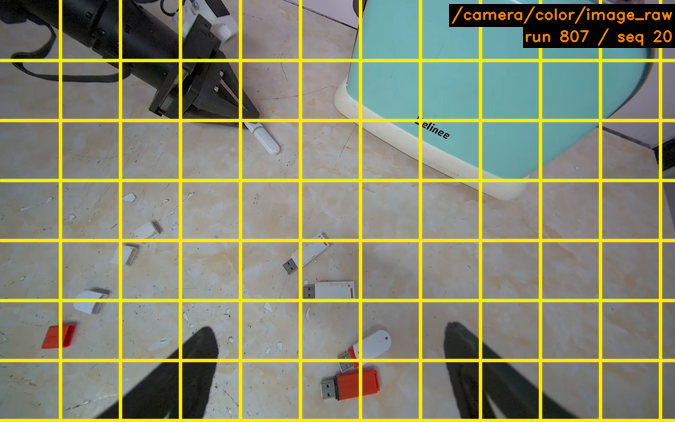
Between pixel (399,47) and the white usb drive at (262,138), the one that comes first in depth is pixel (399,47).
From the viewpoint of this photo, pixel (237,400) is 207 mm away.
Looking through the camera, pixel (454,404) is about 222 mm away.
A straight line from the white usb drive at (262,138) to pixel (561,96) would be 309 mm long.
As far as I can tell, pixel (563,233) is 312 mm from the camera.
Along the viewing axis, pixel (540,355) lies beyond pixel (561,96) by 44 mm.
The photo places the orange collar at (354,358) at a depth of 224 mm.
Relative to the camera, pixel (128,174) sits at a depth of 283 mm.
